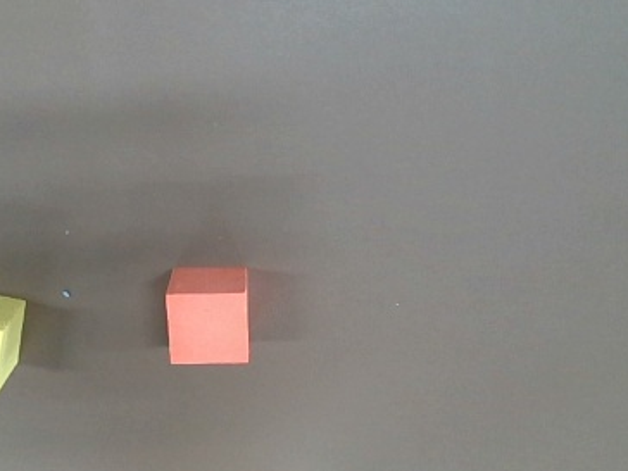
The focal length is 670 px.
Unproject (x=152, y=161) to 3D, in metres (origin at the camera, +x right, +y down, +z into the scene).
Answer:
(-0.129, -0.059, 0.524)

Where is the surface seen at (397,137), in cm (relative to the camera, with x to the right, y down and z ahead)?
(6.5, -7.7, 53.8)

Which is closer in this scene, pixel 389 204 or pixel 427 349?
pixel 389 204

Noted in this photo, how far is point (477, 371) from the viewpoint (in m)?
0.610

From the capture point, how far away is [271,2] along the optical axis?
1.631 feet

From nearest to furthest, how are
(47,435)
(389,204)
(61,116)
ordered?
(61,116) < (389,204) < (47,435)

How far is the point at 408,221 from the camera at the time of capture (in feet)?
1.839

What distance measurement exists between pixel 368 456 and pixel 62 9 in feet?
1.532

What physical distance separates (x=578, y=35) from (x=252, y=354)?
363mm

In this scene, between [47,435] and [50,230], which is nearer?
[50,230]

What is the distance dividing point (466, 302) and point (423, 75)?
197mm

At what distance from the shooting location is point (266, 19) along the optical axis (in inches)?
19.71

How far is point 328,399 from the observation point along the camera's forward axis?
60.5 cm

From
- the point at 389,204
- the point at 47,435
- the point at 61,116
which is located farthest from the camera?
the point at 47,435

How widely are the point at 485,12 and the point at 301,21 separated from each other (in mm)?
137

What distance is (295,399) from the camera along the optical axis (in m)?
0.602

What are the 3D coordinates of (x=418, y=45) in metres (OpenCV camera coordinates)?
(0.077, -0.143, 0.518)

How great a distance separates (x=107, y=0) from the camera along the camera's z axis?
0.484 metres

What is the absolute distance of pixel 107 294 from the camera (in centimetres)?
55.4

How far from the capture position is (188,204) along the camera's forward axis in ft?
1.763

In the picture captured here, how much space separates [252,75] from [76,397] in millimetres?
325

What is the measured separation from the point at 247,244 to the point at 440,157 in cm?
17.0

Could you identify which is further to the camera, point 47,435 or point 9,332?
point 47,435
